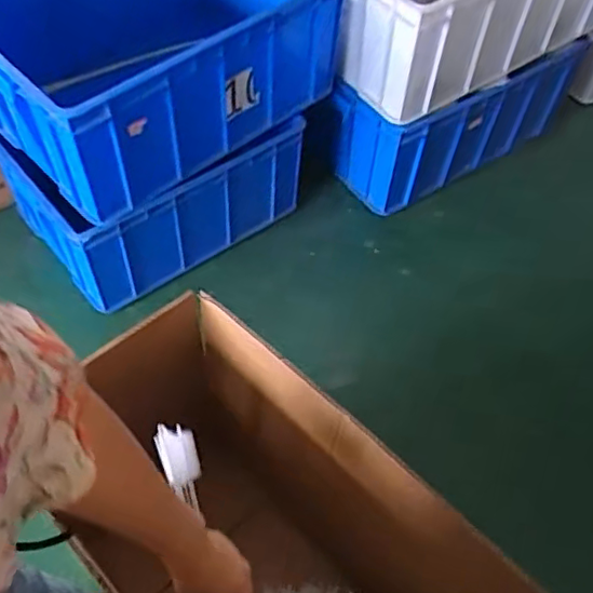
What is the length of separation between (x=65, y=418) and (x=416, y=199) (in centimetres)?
133.4

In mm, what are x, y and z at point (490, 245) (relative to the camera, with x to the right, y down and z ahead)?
(439, -108, 1504)

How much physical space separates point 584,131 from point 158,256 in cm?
111.4

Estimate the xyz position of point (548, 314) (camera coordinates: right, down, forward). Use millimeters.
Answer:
(562, 47, 1469)

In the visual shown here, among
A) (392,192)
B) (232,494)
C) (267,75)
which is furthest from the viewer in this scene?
(392,192)

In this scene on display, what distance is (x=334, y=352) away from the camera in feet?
4.525

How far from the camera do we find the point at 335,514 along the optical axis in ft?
3.199

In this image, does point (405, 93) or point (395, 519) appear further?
point (405, 93)

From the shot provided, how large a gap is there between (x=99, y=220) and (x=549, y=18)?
0.953m

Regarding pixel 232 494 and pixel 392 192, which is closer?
pixel 232 494

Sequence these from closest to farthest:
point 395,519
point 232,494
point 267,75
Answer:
1. point 395,519
2. point 232,494
3. point 267,75

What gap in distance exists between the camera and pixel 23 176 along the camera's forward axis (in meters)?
1.205

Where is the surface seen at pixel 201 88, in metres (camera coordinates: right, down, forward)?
(-0.161, -0.344, 1.128)

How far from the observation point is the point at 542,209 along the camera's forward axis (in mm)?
1523

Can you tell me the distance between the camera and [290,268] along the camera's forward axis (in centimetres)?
143.6

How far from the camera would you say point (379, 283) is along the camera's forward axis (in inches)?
57.88

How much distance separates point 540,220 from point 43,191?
1.062 meters

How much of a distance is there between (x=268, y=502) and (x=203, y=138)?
0.648m

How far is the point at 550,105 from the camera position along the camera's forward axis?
1529 millimetres

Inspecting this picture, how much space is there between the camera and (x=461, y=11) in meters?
1.195

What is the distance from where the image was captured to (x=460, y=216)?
4.948 ft

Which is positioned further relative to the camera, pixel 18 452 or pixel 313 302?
pixel 313 302

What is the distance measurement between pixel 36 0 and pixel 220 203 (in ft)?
1.652
